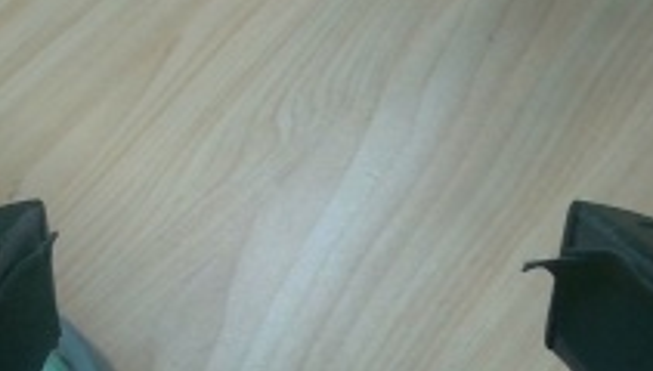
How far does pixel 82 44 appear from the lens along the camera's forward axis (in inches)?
12.58

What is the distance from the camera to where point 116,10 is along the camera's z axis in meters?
0.330

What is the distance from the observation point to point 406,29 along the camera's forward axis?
29.7 cm

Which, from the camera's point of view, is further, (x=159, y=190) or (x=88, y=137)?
(x=88, y=137)

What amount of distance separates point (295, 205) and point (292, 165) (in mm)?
19

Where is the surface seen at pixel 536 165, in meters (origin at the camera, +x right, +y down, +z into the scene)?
(0.074, -0.007, 0.252)

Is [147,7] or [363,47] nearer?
[363,47]

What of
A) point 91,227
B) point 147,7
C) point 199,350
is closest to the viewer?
point 199,350

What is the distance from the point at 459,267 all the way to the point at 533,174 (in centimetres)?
4.6

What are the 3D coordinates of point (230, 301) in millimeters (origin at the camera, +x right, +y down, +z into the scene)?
(-34, 41, 234)

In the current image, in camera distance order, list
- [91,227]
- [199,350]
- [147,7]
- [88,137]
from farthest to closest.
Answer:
1. [147,7]
2. [88,137]
3. [91,227]
4. [199,350]

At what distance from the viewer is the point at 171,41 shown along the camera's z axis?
312 mm

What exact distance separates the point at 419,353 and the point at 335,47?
14.1cm

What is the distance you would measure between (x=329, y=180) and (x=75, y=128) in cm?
11.9

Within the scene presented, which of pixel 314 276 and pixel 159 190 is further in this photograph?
pixel 159 190

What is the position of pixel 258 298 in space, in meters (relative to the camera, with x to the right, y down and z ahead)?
(-0.024, 0.040, 0.234)

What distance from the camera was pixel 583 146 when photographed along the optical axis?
0.833ft

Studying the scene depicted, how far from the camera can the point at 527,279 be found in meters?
0.227

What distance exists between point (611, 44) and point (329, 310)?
0.154 meters

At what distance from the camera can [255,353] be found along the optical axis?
222 mm

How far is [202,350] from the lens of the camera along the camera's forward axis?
0.225 meters

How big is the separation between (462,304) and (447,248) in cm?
2.1

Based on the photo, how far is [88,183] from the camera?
27.2cm
